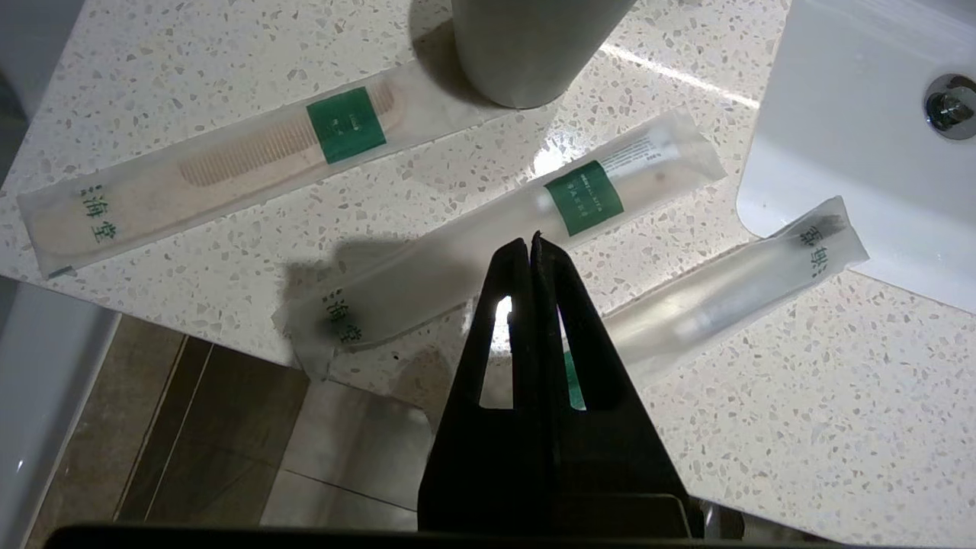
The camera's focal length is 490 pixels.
The green label @ (x=347, y=126) is approximately 0.028 m in width.
Measured from the camera, the green label @ (x=347, y=126) is 0.224 m away.
